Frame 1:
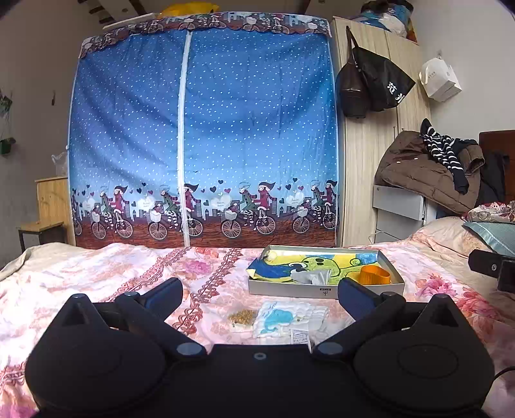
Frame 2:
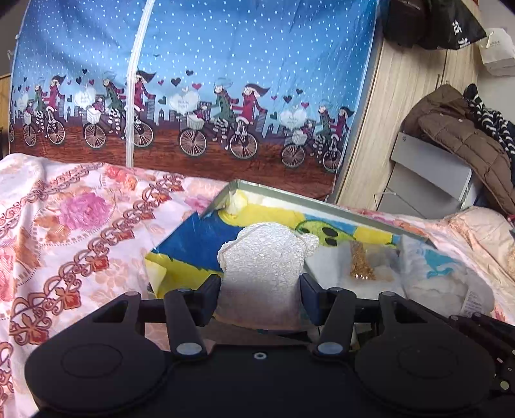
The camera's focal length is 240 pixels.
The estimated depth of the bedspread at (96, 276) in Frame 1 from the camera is 54 cm.
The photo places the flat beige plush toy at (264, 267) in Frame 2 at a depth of 15 cm.
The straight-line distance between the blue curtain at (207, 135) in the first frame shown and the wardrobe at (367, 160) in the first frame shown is 92 cm.
